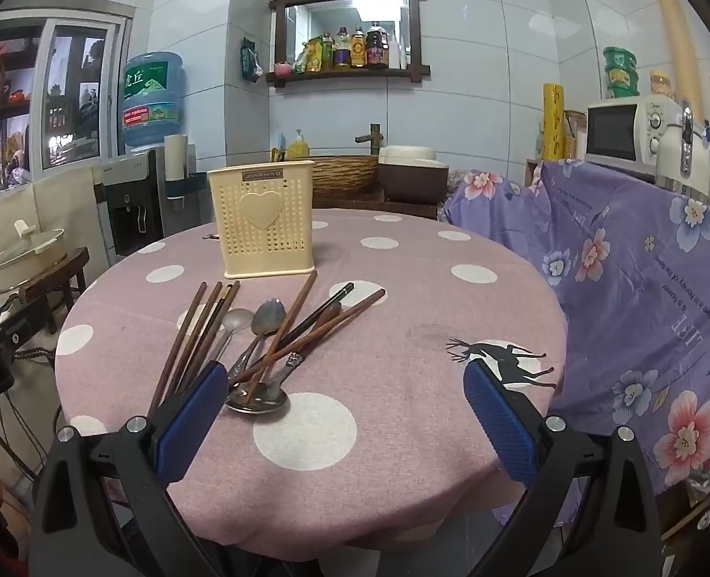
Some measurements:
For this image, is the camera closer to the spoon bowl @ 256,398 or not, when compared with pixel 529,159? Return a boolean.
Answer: True
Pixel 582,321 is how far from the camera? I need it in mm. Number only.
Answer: 619
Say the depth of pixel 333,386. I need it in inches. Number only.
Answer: 8.8
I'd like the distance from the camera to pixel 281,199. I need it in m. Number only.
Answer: 0.361
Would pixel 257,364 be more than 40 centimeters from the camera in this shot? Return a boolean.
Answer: False
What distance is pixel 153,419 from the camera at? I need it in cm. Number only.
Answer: 6.4
